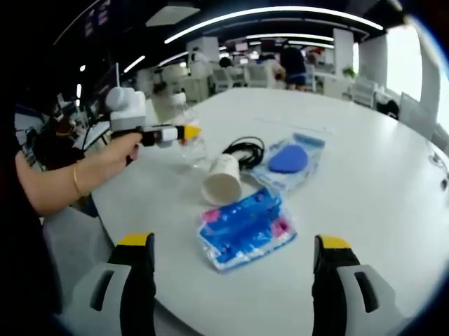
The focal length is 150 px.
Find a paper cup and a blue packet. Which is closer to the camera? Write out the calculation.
Paper cup: at (223, 179), depth ≈ 23.5 cm
Blue packet: at (245, 226), depth ≈ 19.8 cm
Comparison: 19.8 < 23.5
Answer: blue packet
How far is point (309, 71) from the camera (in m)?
2.011
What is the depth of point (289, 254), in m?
0.179
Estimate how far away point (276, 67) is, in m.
2.080
